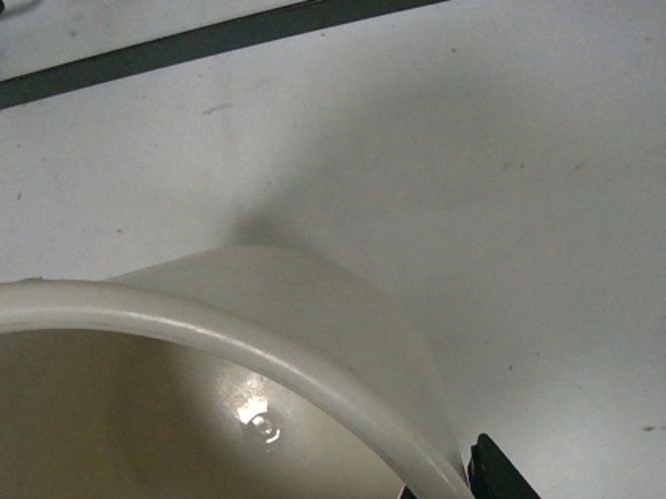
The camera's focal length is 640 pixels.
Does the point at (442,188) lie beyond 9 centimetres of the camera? yes
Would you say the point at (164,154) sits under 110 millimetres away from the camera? no
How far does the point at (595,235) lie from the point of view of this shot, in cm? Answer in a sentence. The point at (595,235) is at a depth of 16.0 centimetres.
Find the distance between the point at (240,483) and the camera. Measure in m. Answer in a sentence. The depth of the point at (240,483) is 0.153 metres.
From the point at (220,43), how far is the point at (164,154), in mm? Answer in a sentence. Measured in 3D, the distance from the point at (220,43) to the point at (164,154) is 38 millimetres.
